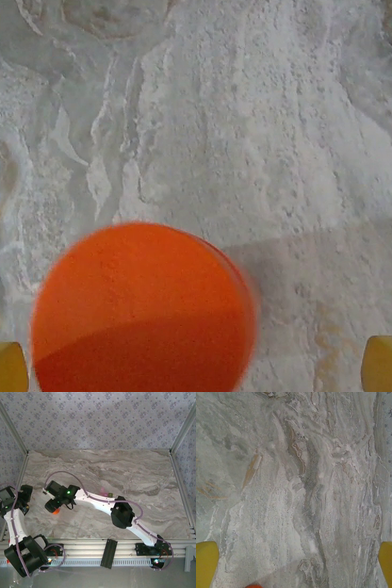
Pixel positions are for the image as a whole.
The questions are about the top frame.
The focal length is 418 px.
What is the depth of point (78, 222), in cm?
21.4
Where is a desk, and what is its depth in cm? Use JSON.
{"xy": [327, 106], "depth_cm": 20.6}
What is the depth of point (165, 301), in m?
0.10
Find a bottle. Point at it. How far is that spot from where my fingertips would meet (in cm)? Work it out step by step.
Where the fingertips would meet: pixel (194, 359), depth: about 9.3 cm
Bottle: pixel (142, 335), depth: about 10.2 cm
Forward = object depth - fingertip depth = 10.2 - 9.3 = 0.9 cm
Right of the fingertips: about -1.3 cm
Down from the fingertips: about -0.3 cm
Distance = sqrt(forward^2 + right^2 + down^2) = sqrt(0.9^2 + (-1.3)^2 + (-0.3)^2) = 1.6 cm
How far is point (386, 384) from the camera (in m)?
0.08
